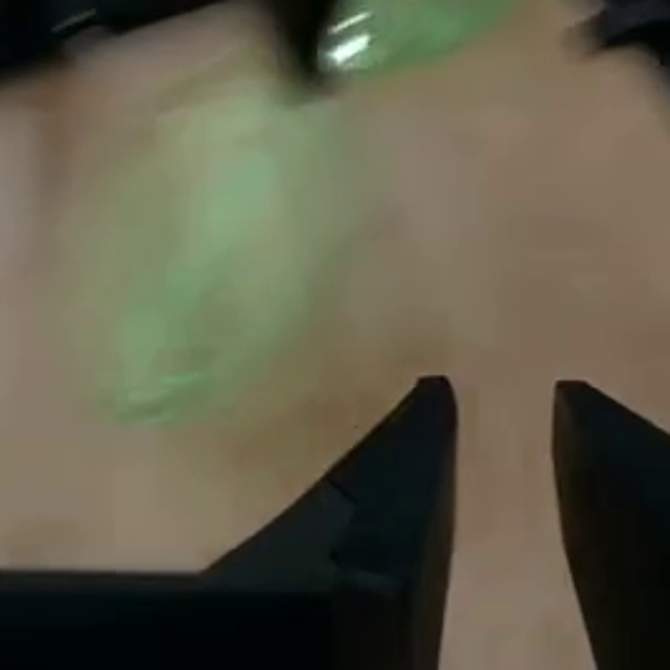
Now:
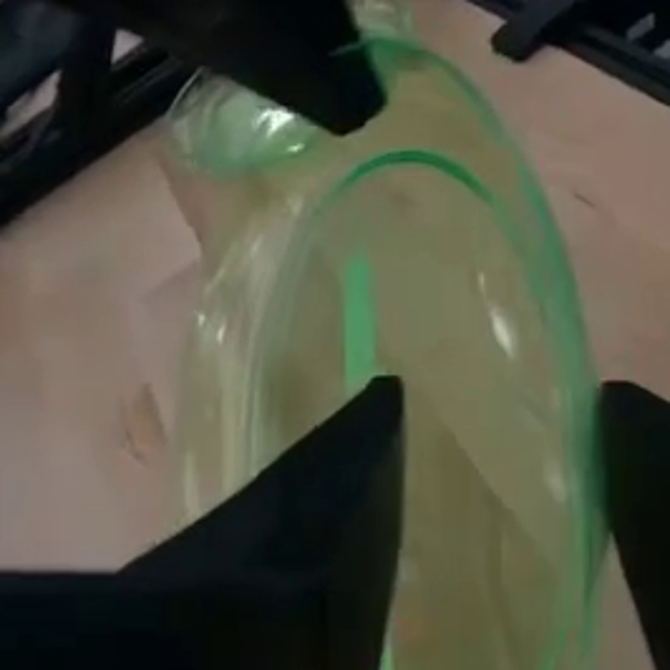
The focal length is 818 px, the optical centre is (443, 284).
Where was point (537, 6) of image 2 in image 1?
[621, 13]
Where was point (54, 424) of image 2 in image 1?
[114, 223]
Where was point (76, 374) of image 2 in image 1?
[143, 188]
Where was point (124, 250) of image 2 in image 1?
[208, 97]
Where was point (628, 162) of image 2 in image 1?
[652, 171]
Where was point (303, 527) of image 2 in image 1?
on the gripper
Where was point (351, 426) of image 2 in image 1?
on the gripper
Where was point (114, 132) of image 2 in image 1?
out of view
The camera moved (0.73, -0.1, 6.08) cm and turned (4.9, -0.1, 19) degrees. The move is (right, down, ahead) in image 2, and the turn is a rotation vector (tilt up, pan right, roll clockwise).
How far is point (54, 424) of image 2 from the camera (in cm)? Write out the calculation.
In image 1: (114, 223)
Lens distortion: small
With the camera's turn undone = (114, 223) rotated by (-4.9, 0.1, -19) degrees = (124, 402)
Disparity in x = 124 − 54 = 70 px
Pixels from centre = 124 − 443 = -319 px
Depth = (focal length × move right − pixels from centre × move ahead) / disparity = (818 × 0.73 − (-319) × 6.08) / 70 = (597.14 − (-1939.52)) / 70 = 2536.66 / 70 = 36.2 cm
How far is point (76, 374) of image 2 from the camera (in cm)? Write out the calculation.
In image 1: (143, 188)
Lens distortion: small
With the camera's turn undone = (143, 188) rotated by (-4.9, 0.1, -19) degrees = (142, 359)
Disparity in x = 142 − 76 = 66 px
Pixels from centre = 142 − 443 = -301 px
Depth = (focal length × move right − pixels from centre × move ahead) / disparity = (818 × 0.73 − (-301) × 6.08) / 66 = (597.14 − (-1830.08)) / 66 = 2427.22 / 66 = 36.8 cm
